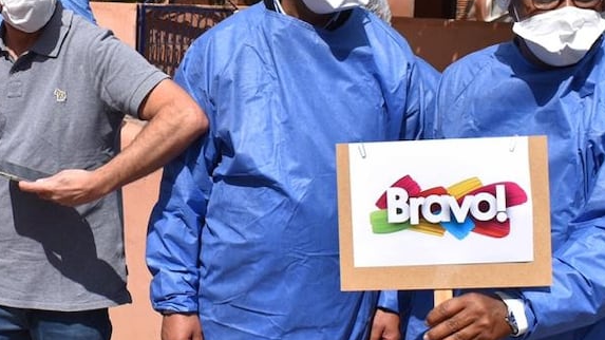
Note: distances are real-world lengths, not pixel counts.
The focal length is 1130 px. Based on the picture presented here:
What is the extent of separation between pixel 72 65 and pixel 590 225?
4.51ft

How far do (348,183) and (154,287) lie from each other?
674 millimetres

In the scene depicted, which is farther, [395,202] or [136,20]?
[136,20]

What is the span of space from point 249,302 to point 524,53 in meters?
0.91

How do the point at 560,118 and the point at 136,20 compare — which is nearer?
the point at 560,118

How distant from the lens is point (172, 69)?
791 centimetres

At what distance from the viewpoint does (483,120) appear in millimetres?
2828

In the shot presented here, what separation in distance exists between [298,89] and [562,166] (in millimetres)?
663

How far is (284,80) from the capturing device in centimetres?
287

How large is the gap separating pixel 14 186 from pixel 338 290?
3.01 ft

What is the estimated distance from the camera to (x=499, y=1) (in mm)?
2954

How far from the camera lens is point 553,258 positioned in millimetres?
2615

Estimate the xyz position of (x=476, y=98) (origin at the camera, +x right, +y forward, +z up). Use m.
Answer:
(0.43, 2.85, 0.18)

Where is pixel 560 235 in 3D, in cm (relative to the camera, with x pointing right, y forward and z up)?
(59, 270, -15)

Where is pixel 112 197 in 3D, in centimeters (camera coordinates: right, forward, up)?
(-53, 312, -8)

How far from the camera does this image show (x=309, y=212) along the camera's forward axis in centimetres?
281

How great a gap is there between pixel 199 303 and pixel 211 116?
1.62ft

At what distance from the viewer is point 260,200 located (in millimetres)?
2829

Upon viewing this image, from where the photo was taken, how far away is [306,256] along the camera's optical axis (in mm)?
2827

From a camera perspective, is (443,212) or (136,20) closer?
(443,212)

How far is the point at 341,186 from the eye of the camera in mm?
2554
